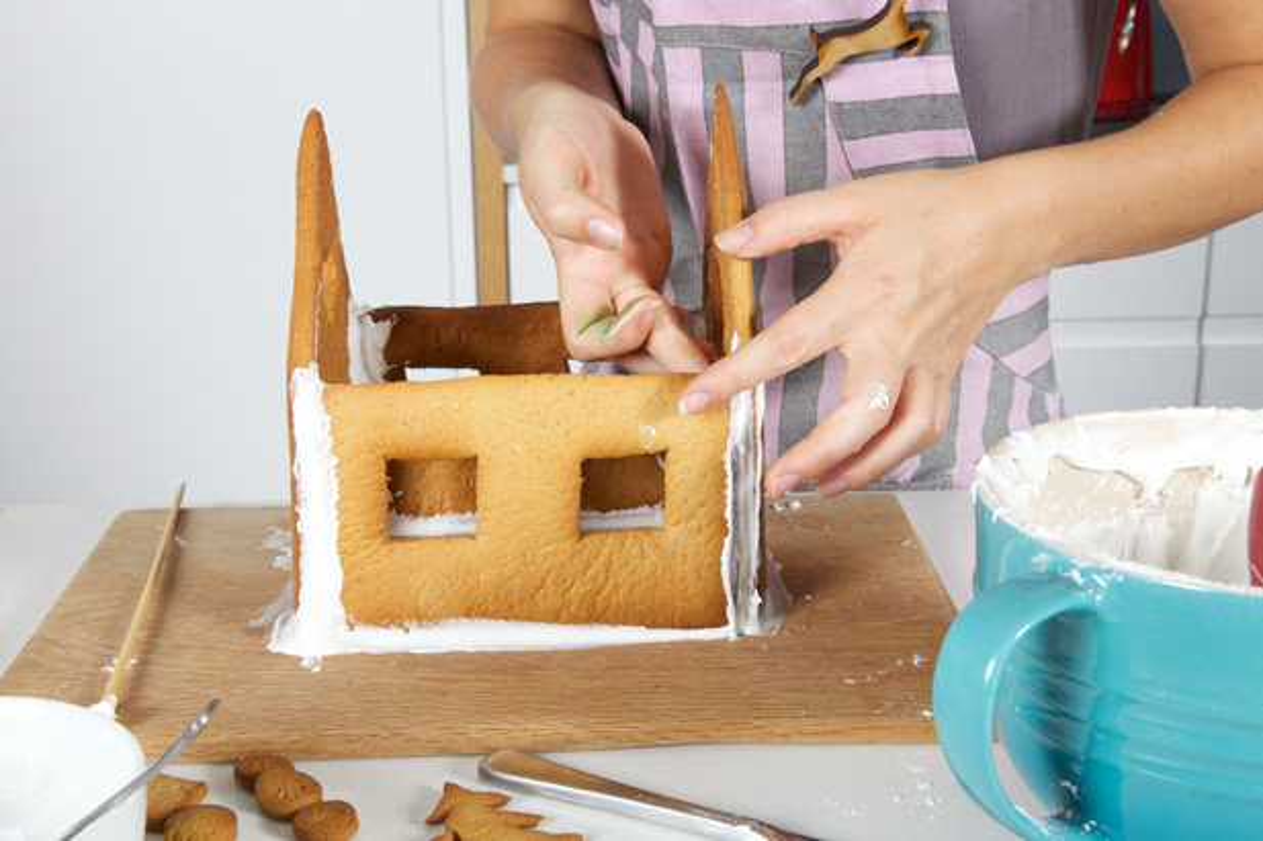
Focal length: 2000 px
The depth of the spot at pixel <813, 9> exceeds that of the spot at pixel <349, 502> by 0.191 meters.
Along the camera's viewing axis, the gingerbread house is 0.757 meters out.
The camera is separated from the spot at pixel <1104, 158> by 0.806 meters.
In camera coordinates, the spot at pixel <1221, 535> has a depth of 0.651 meters.
